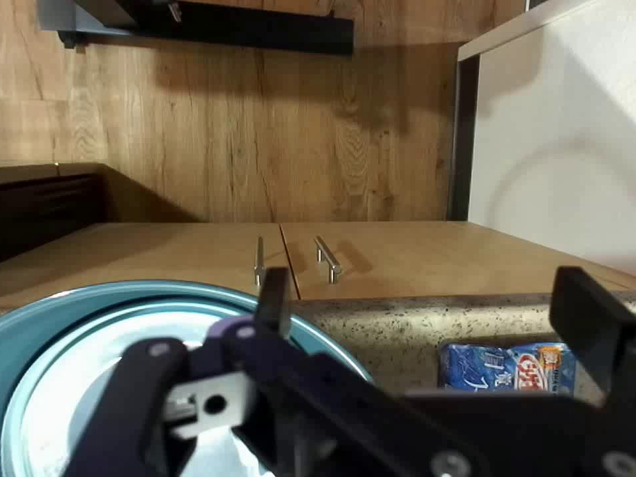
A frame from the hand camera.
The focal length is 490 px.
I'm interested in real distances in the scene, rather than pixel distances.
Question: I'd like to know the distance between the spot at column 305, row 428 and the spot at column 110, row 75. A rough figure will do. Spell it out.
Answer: One hundred twenty-two centimetres

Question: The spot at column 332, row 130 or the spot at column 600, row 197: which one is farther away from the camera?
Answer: The spot at column 332, row 130

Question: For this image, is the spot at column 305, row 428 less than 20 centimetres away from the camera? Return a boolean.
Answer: True

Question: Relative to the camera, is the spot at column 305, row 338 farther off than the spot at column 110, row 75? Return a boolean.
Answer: False

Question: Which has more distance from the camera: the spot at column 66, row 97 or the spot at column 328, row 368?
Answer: The spot at column 66, row 97

